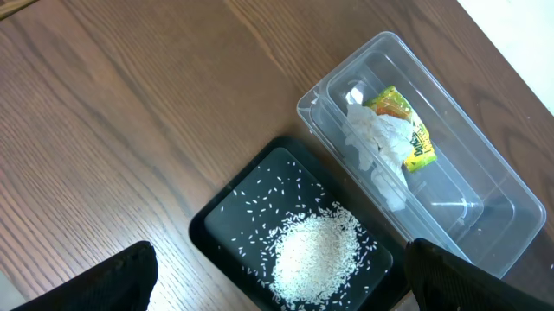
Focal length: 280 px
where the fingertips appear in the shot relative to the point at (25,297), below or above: above
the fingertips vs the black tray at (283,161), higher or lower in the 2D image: lower
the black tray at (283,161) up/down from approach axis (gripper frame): down 11.6 cm
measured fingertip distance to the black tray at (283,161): 31.9 cm
